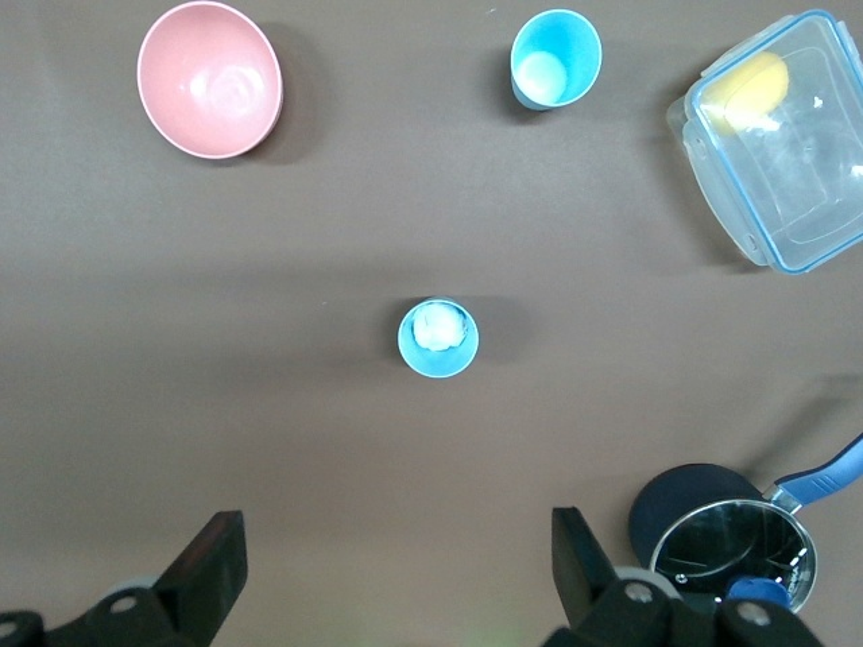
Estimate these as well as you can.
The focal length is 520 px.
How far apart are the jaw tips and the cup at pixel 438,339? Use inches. Approx. 15.5 in
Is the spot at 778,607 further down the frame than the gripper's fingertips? Yes
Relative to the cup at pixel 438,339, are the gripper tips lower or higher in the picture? Lower
